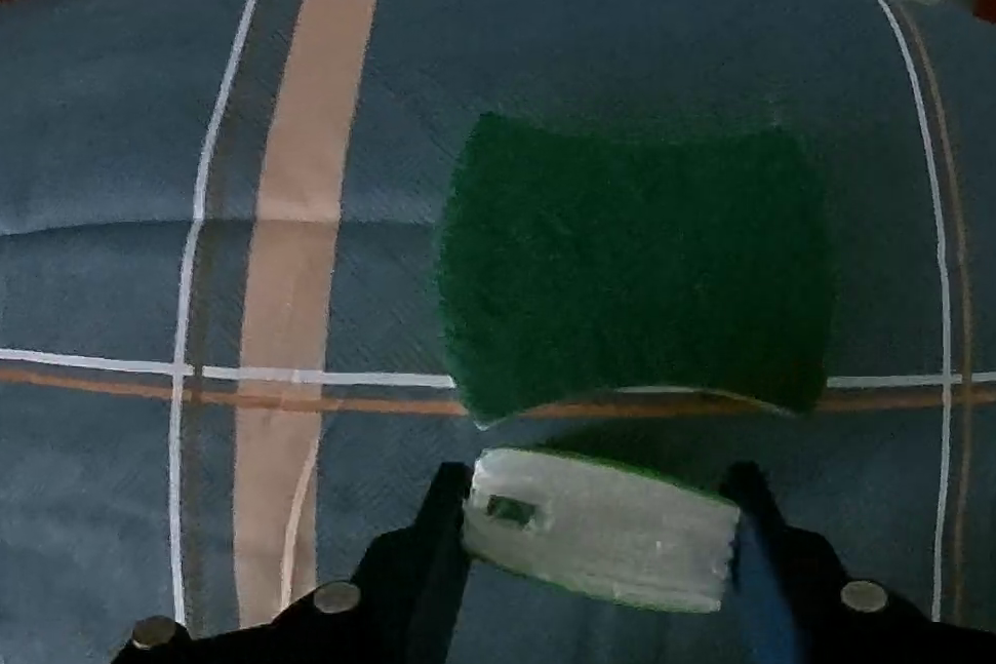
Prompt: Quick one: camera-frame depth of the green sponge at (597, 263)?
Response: 14.4 cm.

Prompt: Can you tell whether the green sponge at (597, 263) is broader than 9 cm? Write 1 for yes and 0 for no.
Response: 0

